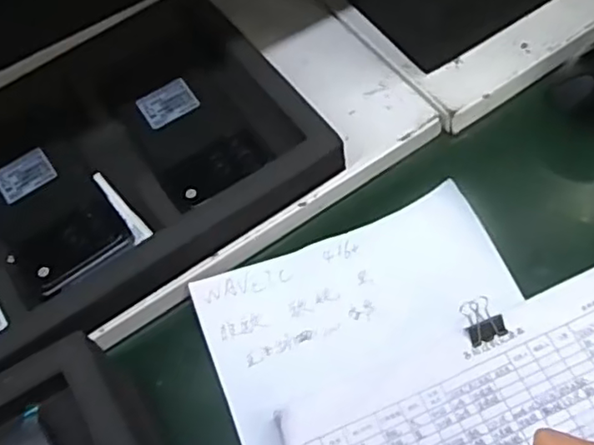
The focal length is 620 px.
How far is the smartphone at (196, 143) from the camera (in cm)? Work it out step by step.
Edge pixels: (162, 84), (229, 188)
Real span across the view ≈ 9.2 cm
Span in the image = √((229 − 162)² + (188 − 84)²) = 124 px
Depth = focal length × real span ÷ span in the image = 620 × 9.2 ÷ 124 = 46.0 cm
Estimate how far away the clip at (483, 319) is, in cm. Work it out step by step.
Edge pixels: (473, 300), (492, 342)
Real span across the view ≈ 3.1 cm
Span in the image = √((492 − 473)² + (342 − 300)²) = 46 px
Depth = focal length × real span ÷ span in the image = 620 × 3.1 ÷ 46 = 41.8 cm
